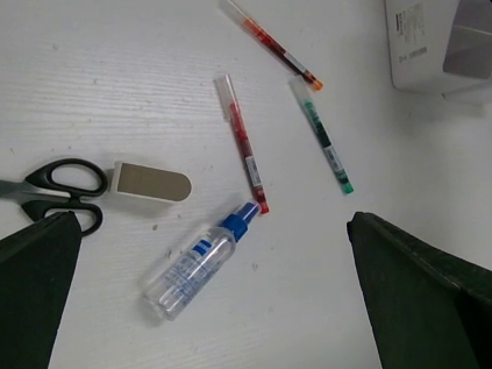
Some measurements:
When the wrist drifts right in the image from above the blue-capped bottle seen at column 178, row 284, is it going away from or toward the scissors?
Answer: away from
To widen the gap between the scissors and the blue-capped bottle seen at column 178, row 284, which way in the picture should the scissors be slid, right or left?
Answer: left
